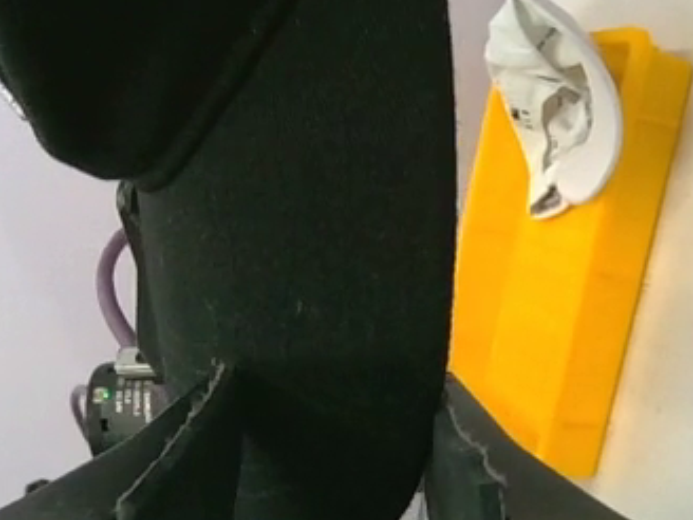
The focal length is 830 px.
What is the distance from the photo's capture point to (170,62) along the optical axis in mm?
128

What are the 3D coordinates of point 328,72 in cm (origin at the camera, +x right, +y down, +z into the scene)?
(-0.3, -2.7, 12.3)

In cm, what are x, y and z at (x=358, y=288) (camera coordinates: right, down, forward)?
(0.2, 0.5, 13.2)

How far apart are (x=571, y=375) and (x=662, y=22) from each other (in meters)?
0.301

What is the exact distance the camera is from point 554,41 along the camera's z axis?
2.311ft

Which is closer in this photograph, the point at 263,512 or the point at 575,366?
the point at 263,512

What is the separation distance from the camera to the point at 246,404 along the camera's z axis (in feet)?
0.484

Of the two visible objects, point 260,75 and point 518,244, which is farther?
point 518,244

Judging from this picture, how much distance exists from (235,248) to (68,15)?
44 millimetres

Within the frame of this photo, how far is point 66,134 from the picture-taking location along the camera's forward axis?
134 millimetres

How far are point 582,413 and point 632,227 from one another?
154 millimetres

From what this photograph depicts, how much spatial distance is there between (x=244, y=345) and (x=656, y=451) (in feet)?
1.791

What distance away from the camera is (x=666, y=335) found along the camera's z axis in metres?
0.621

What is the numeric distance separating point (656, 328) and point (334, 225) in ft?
1.842

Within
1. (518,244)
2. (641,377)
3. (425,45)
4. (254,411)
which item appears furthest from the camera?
(518,244)

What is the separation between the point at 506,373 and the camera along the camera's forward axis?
850 mm

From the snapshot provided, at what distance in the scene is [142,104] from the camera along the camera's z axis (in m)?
0.132

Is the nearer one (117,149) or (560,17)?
(117,149)

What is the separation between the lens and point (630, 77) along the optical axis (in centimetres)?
61.5

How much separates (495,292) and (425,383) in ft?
2.462

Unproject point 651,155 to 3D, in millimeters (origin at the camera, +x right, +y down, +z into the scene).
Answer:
(235, -80, 631)

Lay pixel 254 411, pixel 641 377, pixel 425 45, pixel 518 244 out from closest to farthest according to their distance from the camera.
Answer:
pixel 425 45 < pixel 254 411 < pixel 641 377 < pixel 518 244

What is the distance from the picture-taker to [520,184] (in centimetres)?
85.2
